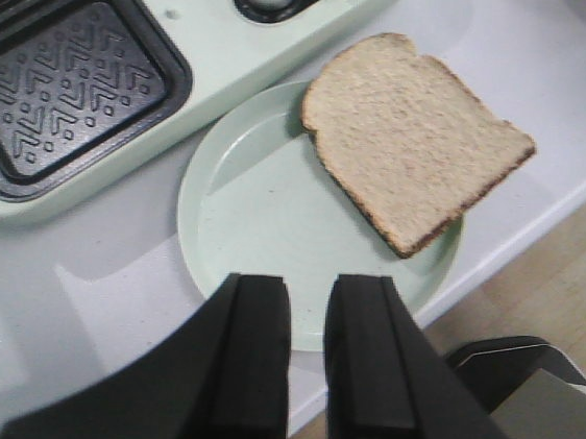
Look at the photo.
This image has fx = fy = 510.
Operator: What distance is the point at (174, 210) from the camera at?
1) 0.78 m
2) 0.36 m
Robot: 2
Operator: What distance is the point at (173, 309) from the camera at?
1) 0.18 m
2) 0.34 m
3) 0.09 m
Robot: 2
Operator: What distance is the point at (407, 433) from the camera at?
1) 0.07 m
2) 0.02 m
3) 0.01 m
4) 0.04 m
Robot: 1
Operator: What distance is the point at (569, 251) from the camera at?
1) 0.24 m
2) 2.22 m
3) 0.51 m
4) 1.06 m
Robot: 4
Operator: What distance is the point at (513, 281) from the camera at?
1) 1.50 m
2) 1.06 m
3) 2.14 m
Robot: 2
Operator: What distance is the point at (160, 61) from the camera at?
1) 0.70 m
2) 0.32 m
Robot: 2
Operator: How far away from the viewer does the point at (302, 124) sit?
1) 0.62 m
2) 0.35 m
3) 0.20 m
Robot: 2
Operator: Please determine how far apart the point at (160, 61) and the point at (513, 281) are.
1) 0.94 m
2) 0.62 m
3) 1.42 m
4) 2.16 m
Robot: 1
